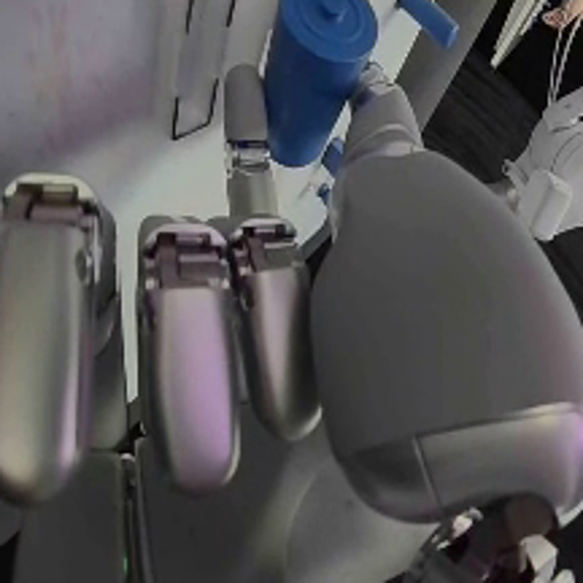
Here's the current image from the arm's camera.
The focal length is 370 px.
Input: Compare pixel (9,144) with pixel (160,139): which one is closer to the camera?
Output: Pixel (9,144).
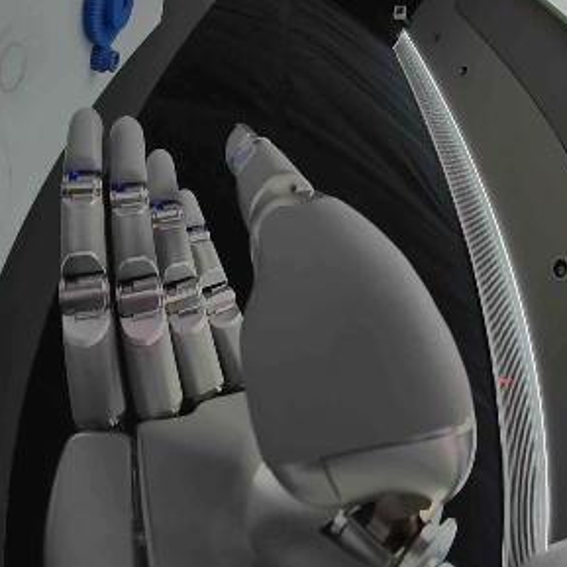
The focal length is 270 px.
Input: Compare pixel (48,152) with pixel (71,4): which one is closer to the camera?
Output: Pixel (71,4).
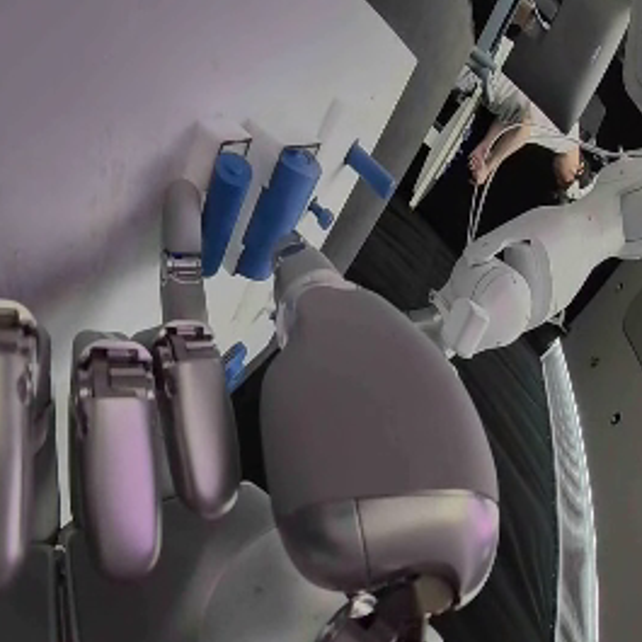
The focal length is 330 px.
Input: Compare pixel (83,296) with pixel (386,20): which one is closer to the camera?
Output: Pixel (83,296).
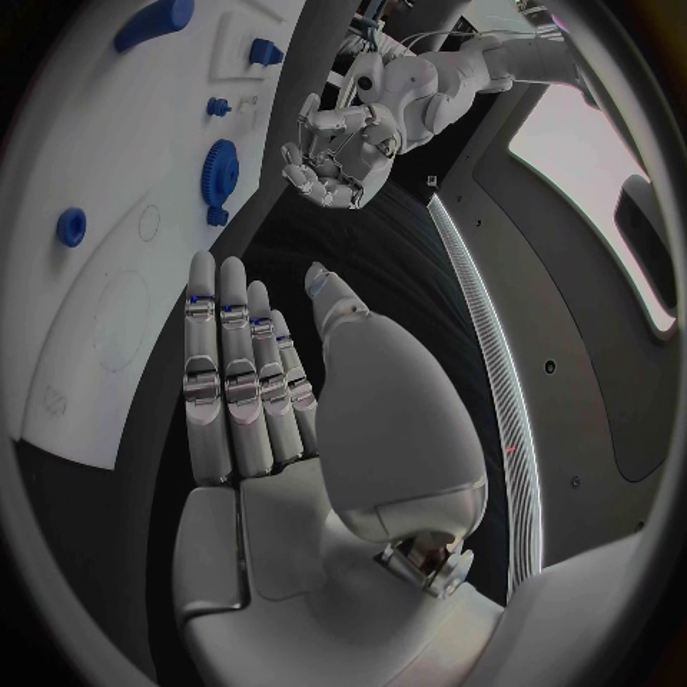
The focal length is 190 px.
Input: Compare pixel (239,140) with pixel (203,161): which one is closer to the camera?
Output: Pixel (203,161).
